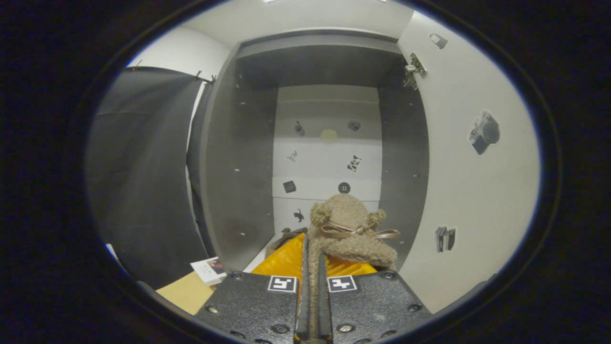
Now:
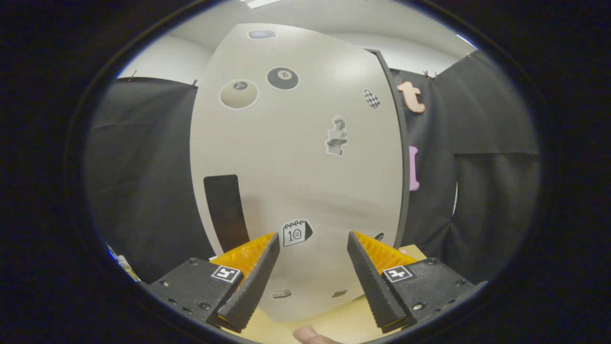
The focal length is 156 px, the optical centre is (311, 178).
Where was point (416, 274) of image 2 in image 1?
on the gripper
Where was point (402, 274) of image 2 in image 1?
on the gripper
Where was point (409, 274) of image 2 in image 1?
on the gripper
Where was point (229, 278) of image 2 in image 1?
on the gripper
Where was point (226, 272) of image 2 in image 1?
on the gripper
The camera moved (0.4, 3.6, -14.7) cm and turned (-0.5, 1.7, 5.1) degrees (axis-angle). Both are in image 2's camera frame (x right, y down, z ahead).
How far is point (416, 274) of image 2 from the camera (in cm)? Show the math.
Match in image 1: it moves with the camera, so can't triangulate
Depth: about 5.9 cm
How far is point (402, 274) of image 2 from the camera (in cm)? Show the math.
Match in image 1: it moves with the camera, so can't triangulate
Depth: about 6.4 cm
